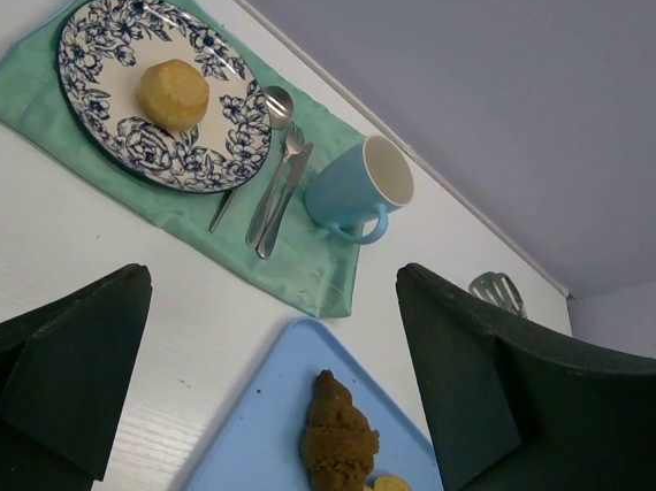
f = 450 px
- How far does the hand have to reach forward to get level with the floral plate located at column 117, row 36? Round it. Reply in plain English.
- The approach-axis offset between the TCP and the floral plate located at column 117, row 36 is 32 cm.
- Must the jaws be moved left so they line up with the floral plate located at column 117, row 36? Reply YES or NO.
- YES
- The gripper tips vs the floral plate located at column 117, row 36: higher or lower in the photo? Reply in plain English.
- The gripper tips are lower in the photo.
